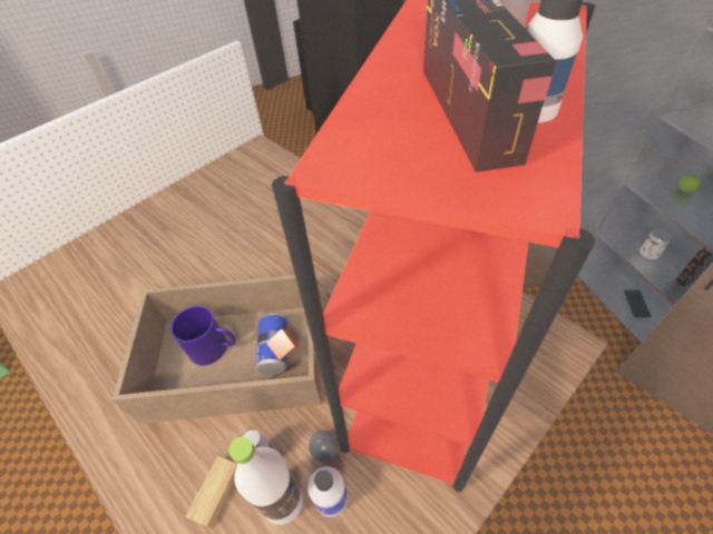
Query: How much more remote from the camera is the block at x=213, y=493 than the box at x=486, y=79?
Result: Just about 0.498 m.
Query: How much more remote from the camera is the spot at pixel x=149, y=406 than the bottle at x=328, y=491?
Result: Just about 0.145 m.
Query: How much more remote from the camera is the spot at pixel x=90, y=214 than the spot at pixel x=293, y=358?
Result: The gap is 0.289 m.
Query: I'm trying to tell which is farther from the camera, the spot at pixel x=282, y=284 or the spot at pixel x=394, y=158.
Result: The spot at pixel x=282, y=284 is the farther one.
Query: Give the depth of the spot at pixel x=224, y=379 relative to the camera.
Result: Maybe 0.965 m.
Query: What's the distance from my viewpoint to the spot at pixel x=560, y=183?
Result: Depth: 0.334 m.
